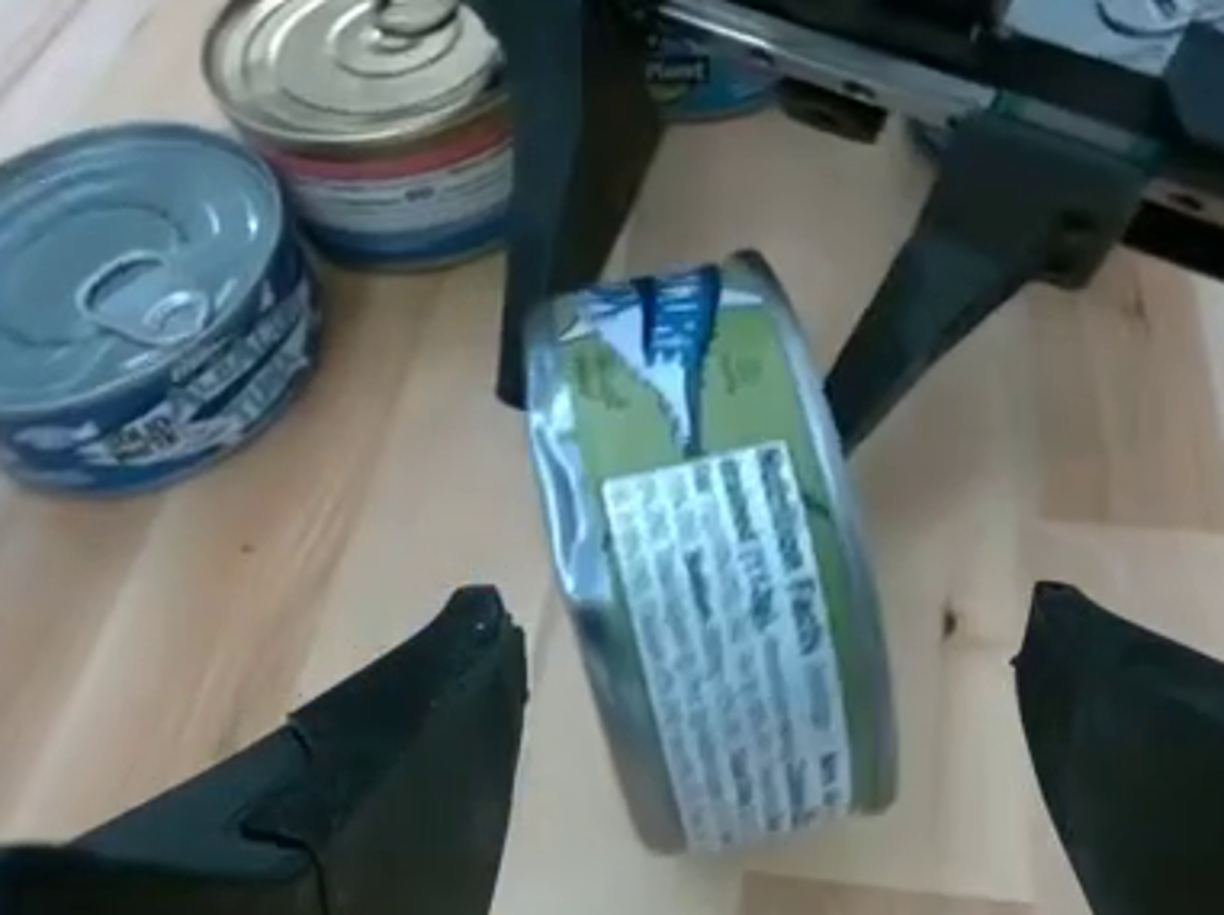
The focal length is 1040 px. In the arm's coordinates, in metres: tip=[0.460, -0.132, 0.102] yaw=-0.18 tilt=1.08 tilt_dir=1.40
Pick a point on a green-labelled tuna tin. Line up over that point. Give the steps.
Green-labelled tuna tin: pixel (711, 563)
Going straight down, the gripper lands at: (759, 738)
Gap right in the image ≈ -0.006 m
Gap up in the image ≈ 0.014 m
Image right, in the arm's axes = (cos(yaw), sin(yaw)) = (cos(-0.18), sin(-0.18)) = (0.984, -0.179)
Image up, in the arm's axes = (-sin(yaw), cos(yaw)) = (0.179, 0.984)
Move = gap right * image right + gap up * image up = -0.006 * (0.984, -0.179) + 0.014 * (0.179, 0.984) = (-0.003, 0.015) m
New position = tip + move = (0.460, -0.132) + (-0.003, 0.015) = (0.457, -0.117) m
Distance to move = sqrt((-0.003)^2 + 0.015^2) = 0.015 m
Lined up before moving (within 0.02 m)? 0.015 < 0.02, so yes
